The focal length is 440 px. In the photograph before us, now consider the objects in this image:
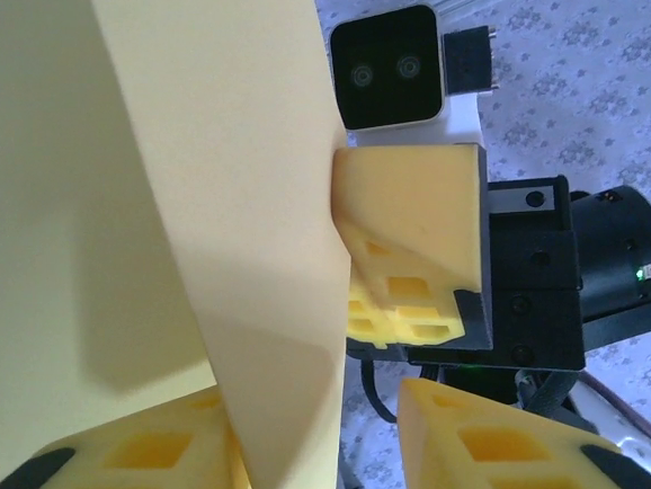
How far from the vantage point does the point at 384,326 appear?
0.385ft

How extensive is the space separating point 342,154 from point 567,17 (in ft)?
2.404

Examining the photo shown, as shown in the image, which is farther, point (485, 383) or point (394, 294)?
point (485, 383)

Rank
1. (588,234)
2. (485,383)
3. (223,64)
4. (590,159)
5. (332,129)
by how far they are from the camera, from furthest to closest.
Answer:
(590,159)
(485,383)
(588,234)
(332,129)
(223,64)

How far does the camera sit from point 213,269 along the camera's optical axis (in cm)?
6.2

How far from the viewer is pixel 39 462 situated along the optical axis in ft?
0.197

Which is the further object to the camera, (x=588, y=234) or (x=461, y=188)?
(x=588, y=234)

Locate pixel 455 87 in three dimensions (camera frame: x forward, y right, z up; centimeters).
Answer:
(16.1, 4.8, 5.8)

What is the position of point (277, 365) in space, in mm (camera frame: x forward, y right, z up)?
(76, -8, -21)

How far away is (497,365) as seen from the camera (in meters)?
0.137

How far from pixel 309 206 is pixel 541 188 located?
10.9 cm

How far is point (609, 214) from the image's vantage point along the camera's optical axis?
0.201m

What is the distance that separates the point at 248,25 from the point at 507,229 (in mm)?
118

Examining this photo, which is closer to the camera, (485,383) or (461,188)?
(461,188)

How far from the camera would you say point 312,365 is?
85 mm

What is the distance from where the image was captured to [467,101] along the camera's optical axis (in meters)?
0.163

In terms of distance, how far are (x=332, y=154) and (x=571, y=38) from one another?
2.369 feet

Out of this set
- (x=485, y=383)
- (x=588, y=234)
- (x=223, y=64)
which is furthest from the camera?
(x=485, y=383)

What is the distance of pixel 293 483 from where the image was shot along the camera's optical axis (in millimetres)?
84

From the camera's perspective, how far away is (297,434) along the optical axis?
3.27 inches

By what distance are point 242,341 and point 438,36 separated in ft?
0.453

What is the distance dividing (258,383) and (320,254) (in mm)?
26

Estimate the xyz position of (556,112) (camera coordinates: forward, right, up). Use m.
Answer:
(0.666, 0.350, 0.200)
